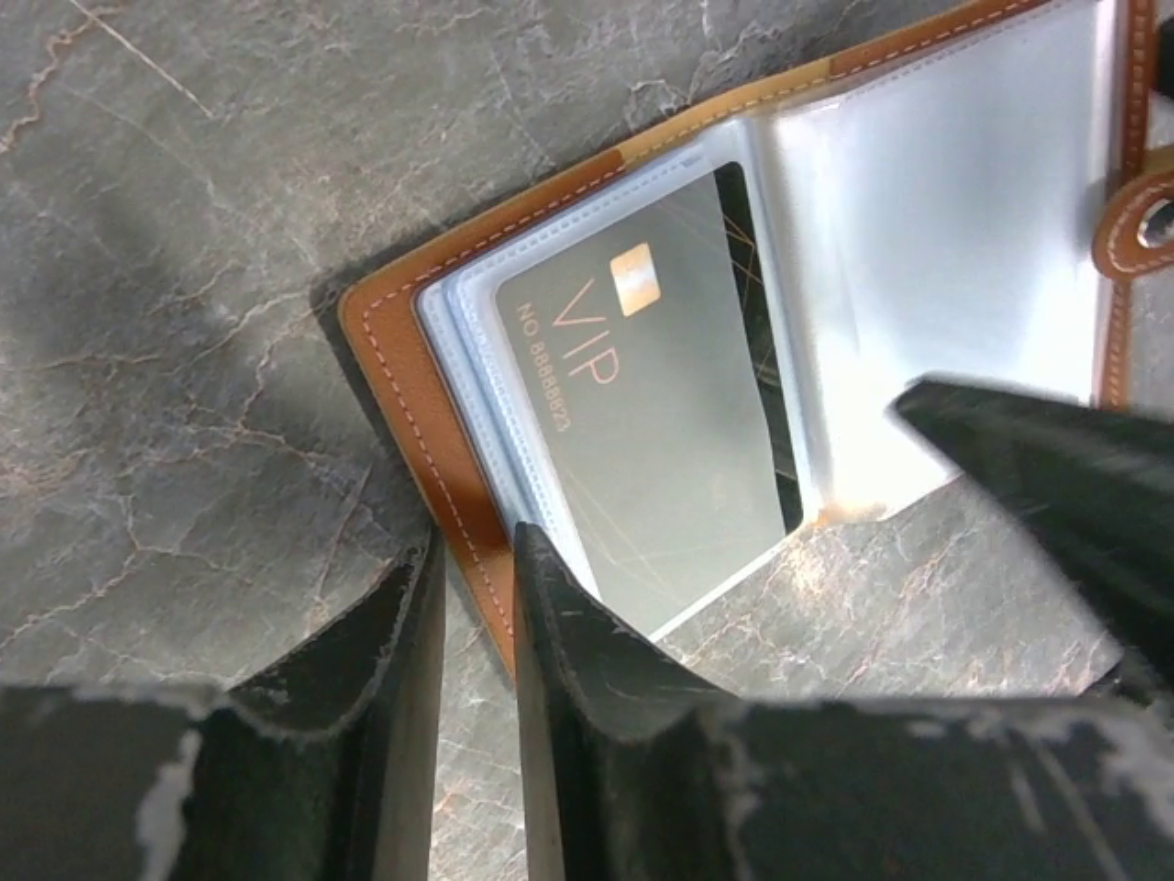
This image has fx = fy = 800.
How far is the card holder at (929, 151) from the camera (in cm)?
15.6
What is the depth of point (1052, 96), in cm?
14.6
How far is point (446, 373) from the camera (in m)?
0.132
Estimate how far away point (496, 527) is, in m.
0.148
